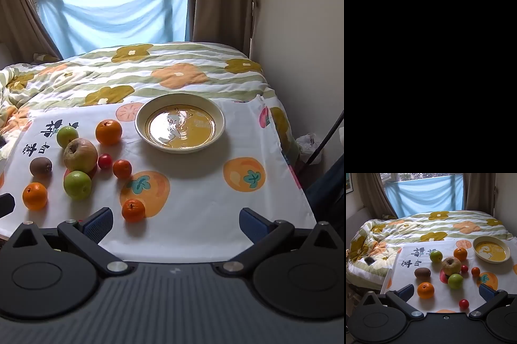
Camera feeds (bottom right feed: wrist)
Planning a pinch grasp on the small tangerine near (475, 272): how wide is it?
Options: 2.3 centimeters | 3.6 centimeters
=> 3.6 centimeters
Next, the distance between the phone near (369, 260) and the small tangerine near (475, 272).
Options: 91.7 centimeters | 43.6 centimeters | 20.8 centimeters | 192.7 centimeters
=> 91.7 centimeters
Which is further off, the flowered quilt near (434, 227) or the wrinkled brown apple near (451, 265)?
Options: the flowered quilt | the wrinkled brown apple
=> the flowered quilt
